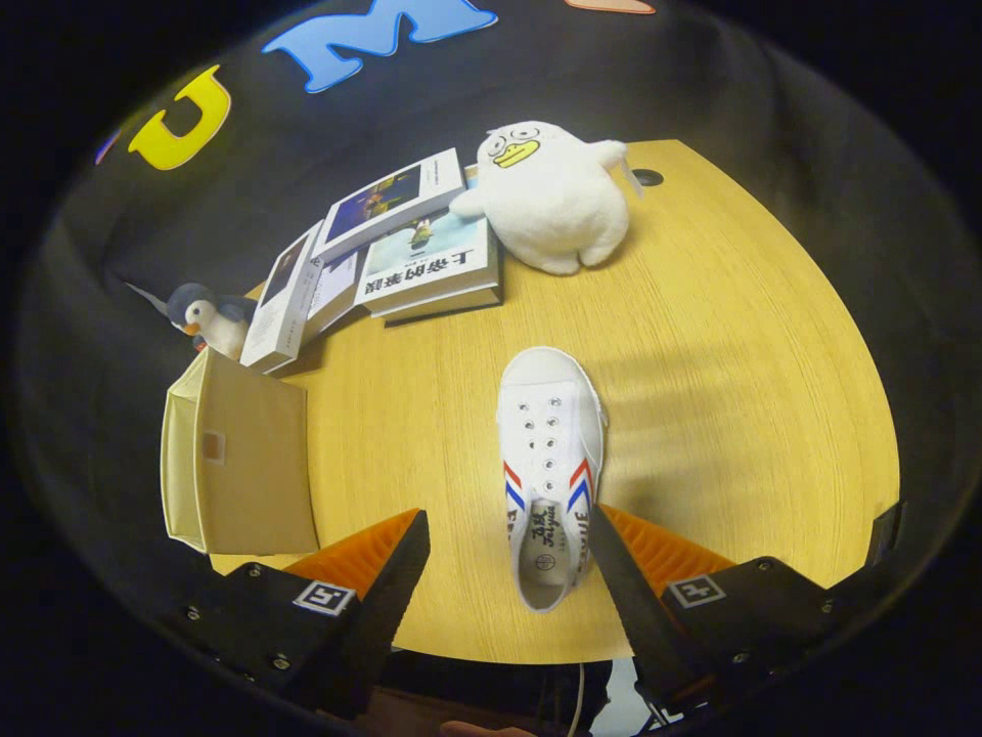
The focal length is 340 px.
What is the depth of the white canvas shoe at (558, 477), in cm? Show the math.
True size ≈ 7.4 cm
Edge pixels: (504, 483), (602, 473)
Size in the image = √((602 − 504)² + (483 − 473)²) = 99 px
Distance from the camera = focal length × true size / size in the image = 340 × 7.4 / 99 = 25.4 cm
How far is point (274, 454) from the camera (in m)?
0.33
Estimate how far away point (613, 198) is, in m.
0.27
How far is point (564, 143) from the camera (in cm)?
24.3
